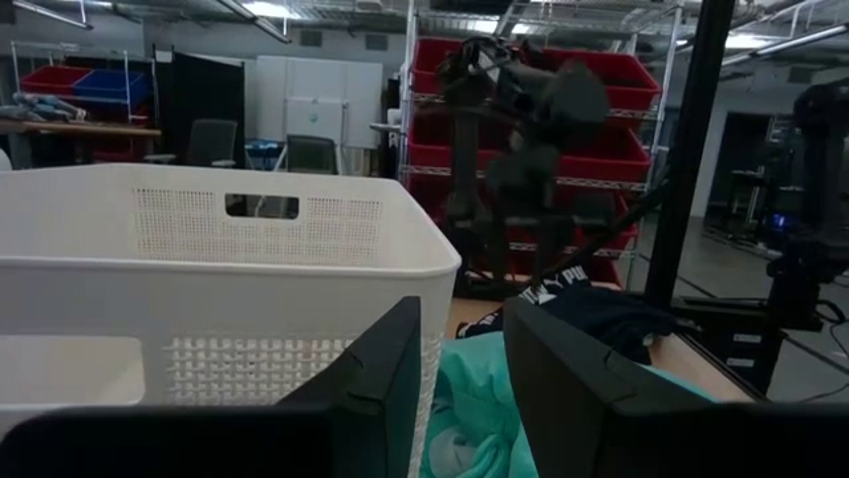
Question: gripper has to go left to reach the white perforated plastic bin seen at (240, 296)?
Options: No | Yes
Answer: Yes

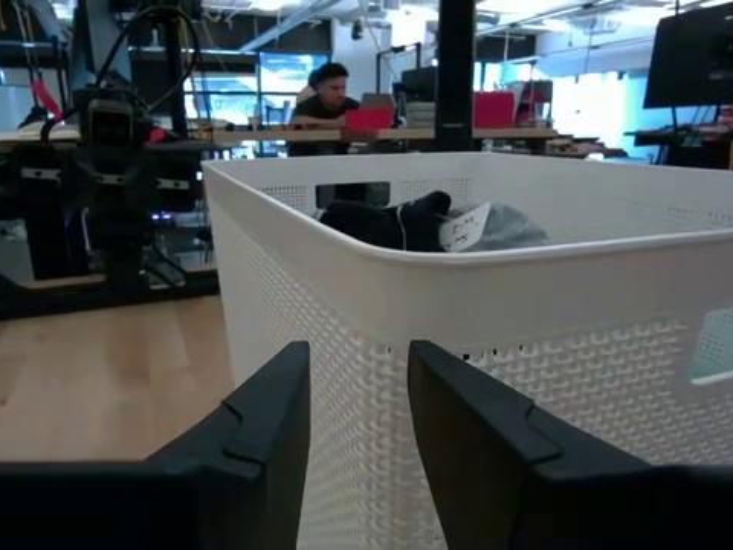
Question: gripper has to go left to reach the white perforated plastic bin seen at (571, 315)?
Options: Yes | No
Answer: No

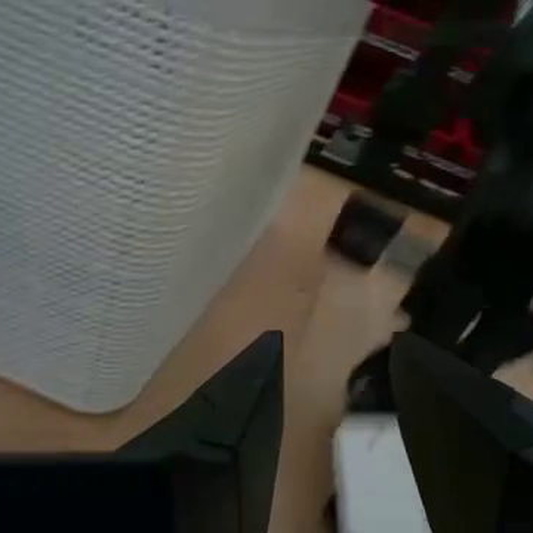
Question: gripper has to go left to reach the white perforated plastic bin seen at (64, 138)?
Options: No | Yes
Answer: Yes

